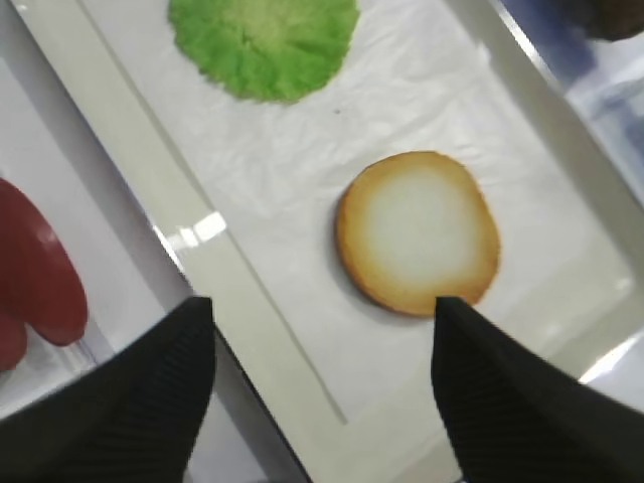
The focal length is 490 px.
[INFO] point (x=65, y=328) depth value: 8.5 in.
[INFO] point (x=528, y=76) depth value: 12.3 in.
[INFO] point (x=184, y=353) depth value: 3.8 in.
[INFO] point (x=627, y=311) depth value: 12.3 in.
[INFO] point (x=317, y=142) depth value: 11.7 in.
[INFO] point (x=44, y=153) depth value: 10.8 in.
